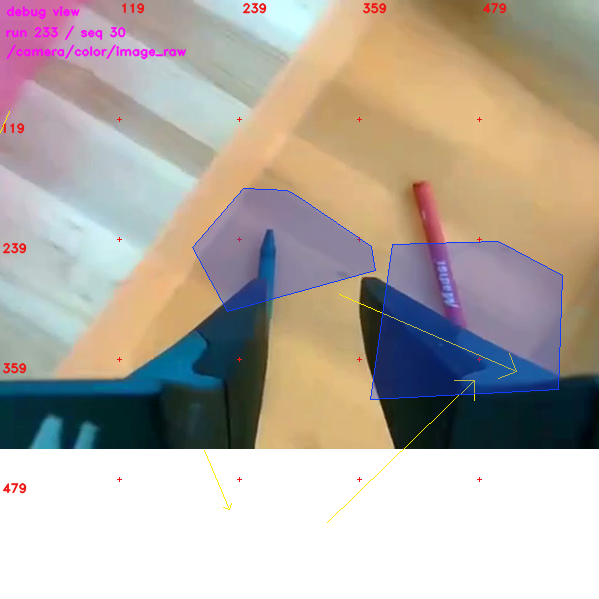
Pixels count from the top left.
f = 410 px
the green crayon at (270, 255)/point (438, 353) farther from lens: the green crayon at (270, 255)
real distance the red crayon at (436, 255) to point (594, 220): 85 millimeters
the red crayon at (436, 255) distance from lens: 202 millimeters
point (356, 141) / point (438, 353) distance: 150 millimeters
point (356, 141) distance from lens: 204 millimeters
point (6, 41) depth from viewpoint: 192 millimeters
